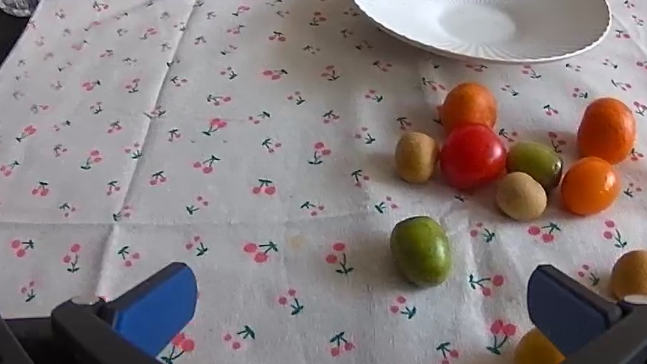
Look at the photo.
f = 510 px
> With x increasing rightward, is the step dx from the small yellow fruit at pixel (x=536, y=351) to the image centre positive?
No
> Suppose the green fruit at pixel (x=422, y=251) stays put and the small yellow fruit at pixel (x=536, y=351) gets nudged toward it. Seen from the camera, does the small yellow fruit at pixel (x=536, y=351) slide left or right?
Left
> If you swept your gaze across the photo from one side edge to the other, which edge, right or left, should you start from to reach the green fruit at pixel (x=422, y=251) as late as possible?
Left
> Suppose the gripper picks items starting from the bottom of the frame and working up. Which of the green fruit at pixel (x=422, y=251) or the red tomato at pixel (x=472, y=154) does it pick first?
The green fruit
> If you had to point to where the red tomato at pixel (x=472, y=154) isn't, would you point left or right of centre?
Left
